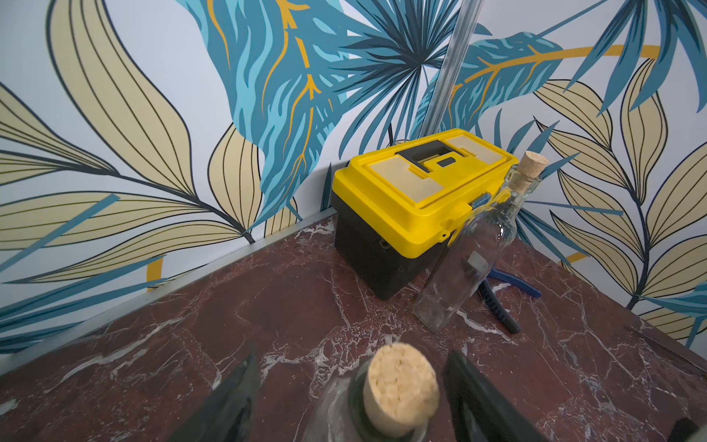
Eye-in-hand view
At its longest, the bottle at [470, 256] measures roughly 27 cm.
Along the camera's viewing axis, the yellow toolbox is 34 cm out.
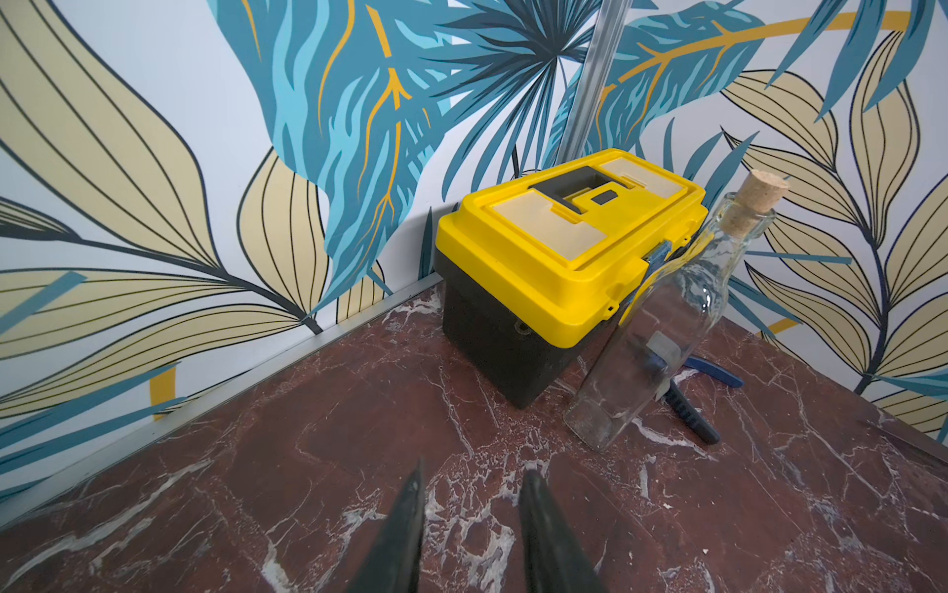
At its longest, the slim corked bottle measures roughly 27 cm.
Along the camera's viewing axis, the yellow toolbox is 29 cm out.
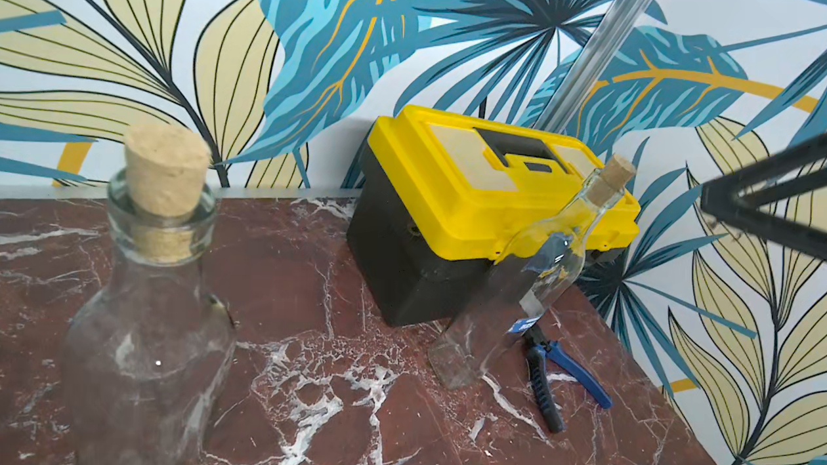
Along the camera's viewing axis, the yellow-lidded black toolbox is 42 cm out.
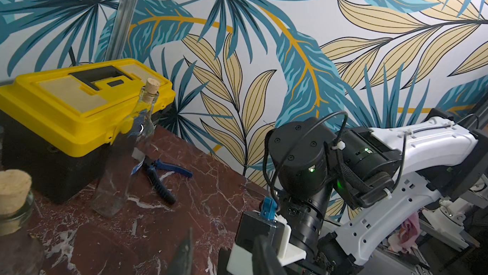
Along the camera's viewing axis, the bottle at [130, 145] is 40 cm out.
